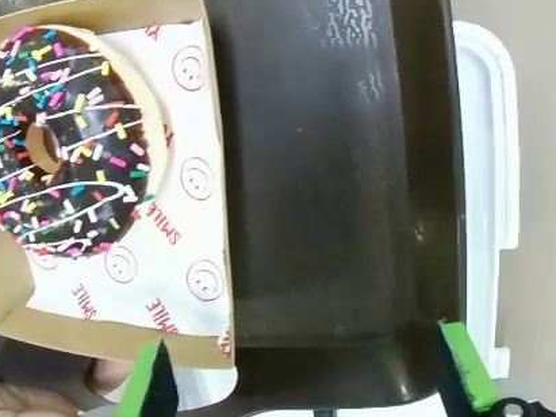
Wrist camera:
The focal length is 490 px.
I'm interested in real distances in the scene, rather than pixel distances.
A straight line from the spot at (145,56) to the spot at (510,345) would be 41.0 cm long.
The spot at (145,56) sits 17.4 cm from the camera.
Straight-line distance, the spot at (484,127) to the spot at (11,26): 32.6 cm.
